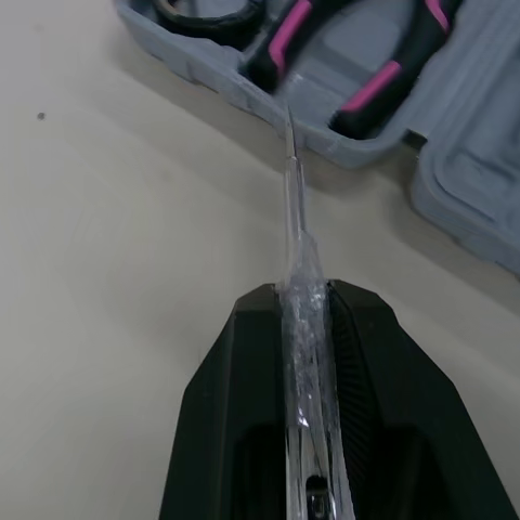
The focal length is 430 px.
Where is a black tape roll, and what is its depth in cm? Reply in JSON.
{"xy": [234, 29], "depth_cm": 15.4}
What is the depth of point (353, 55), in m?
0.159
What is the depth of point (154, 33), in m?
0.148
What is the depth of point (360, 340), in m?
0.071
